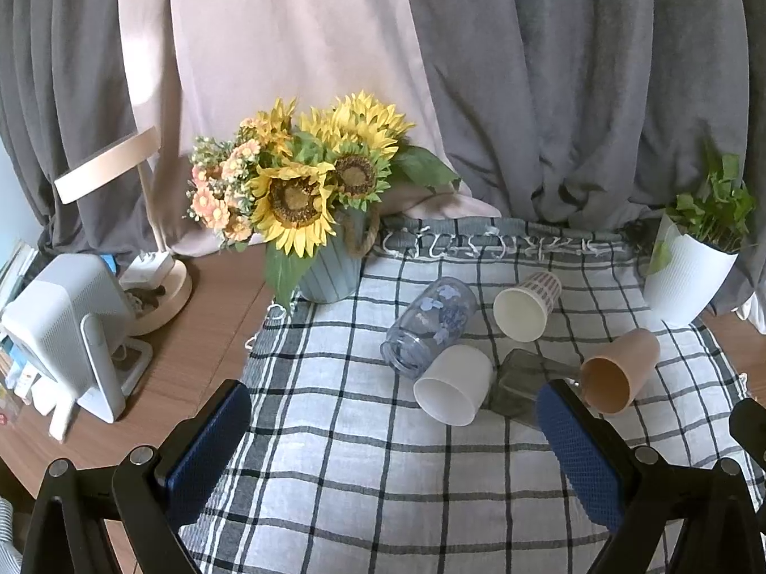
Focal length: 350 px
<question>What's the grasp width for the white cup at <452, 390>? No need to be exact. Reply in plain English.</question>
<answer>Around 6 cm across.</answer>
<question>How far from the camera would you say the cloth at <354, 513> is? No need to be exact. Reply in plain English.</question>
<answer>About 27 cm from the camera.</answer>
